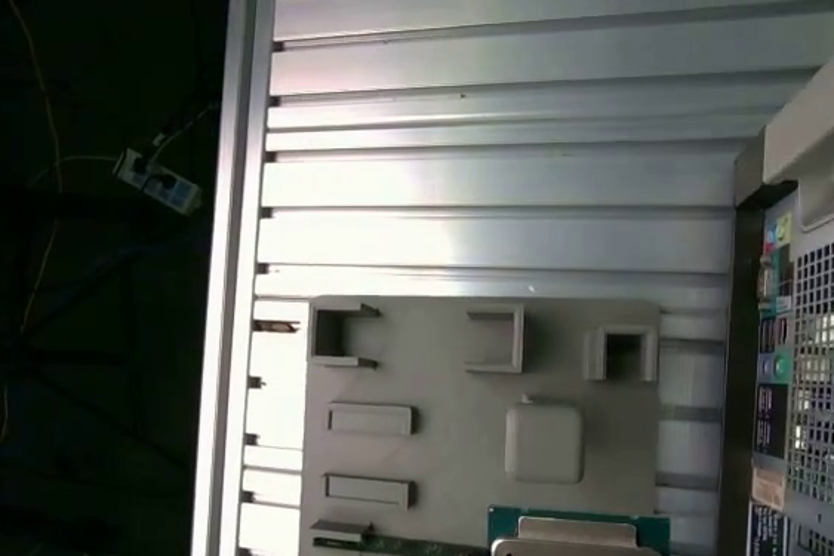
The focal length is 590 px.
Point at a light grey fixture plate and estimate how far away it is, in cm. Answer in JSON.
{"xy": [465, 445], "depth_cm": 35.8}
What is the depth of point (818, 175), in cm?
26.0
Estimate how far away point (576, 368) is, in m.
0.34
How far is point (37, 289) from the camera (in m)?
1.37
